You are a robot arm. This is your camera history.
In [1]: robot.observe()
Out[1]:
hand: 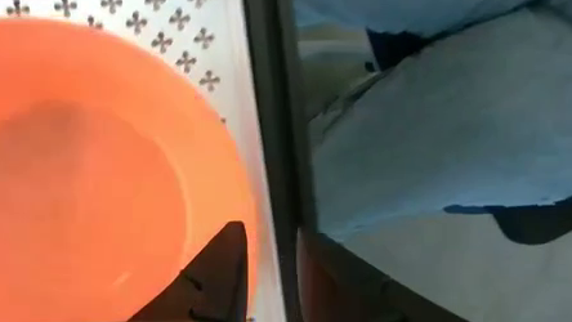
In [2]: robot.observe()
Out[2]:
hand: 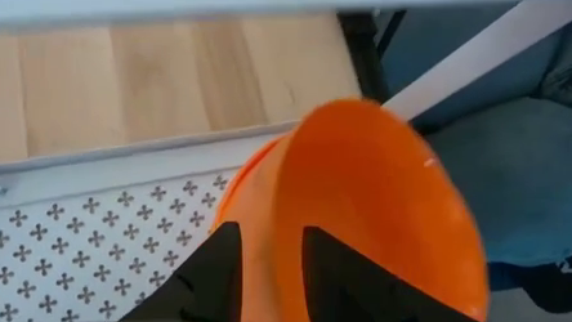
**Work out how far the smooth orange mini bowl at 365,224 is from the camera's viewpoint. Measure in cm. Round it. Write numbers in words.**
Nineteen centimetres.

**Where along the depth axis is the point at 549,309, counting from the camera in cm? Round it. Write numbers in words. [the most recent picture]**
Sixty centimetres.

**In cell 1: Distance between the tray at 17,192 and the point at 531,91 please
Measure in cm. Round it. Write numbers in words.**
Thirty-nine centimetres.

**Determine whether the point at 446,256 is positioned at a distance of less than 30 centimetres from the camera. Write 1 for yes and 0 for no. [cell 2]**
1

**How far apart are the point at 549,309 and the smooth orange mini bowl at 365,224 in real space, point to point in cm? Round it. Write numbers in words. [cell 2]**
Fifty-five centimetres.

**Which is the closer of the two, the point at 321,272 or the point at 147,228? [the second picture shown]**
The point at 321,272.

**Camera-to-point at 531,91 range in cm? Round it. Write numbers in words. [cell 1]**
Thirty-seven centimetres.

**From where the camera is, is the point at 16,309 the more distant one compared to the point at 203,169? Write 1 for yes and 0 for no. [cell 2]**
0

